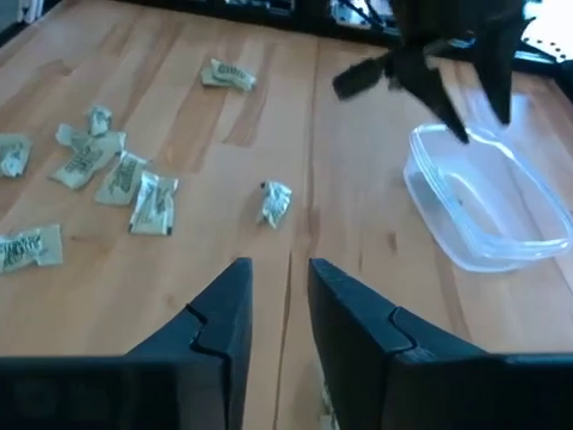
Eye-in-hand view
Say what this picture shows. A wooden table with scattered small wrapped packets, a clear plastic container and dark robot grippers.
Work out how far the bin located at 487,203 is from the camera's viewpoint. 15.1 inches
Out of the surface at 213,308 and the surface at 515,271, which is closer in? the surface at 213,308
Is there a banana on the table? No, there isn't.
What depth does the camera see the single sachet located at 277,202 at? 12.8 inches
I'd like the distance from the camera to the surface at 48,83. 15.4 inches
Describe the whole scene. Several small wrapped packets with dark printing are scattered over a wooden tabletop, mostly on the left. A clear plastic container sits on the right, with a dark robotic gripper above it. Another pair of dark gripper fingers reaches in from the bottom of the view.
